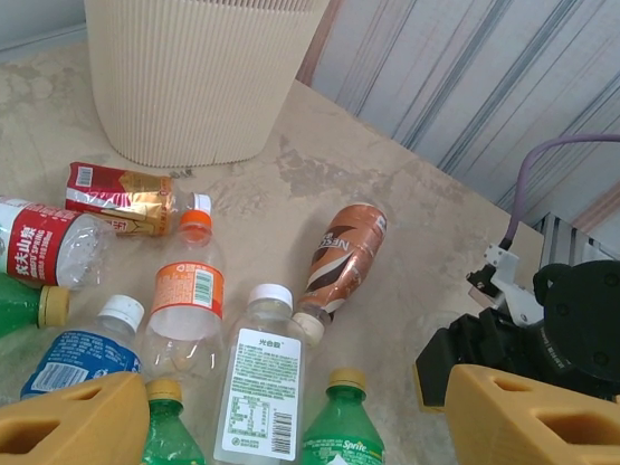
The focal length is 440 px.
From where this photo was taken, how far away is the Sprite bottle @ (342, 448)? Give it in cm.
30.0 centimeters

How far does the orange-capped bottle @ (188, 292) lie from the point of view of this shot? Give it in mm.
334 millimeters

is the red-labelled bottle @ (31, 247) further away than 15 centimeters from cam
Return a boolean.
true

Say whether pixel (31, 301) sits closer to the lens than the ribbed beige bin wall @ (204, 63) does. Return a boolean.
true

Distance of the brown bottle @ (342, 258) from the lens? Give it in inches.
16.6 inches

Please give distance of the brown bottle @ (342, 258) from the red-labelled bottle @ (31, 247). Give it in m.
0.262 meters

